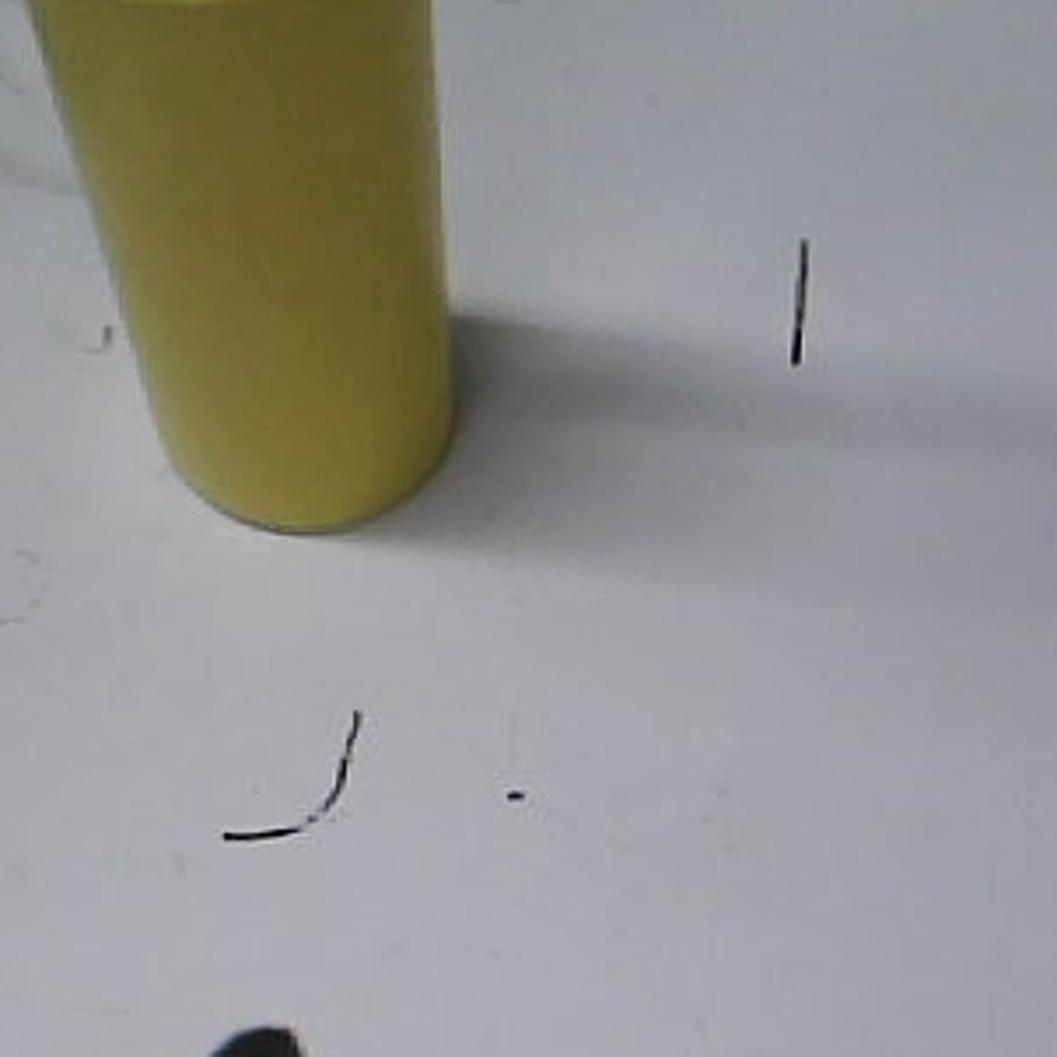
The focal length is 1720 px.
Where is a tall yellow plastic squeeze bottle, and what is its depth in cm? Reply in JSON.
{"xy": [232, 19], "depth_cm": 25.0}
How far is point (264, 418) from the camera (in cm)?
33.2
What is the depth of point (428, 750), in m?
0.345
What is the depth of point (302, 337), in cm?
31.3
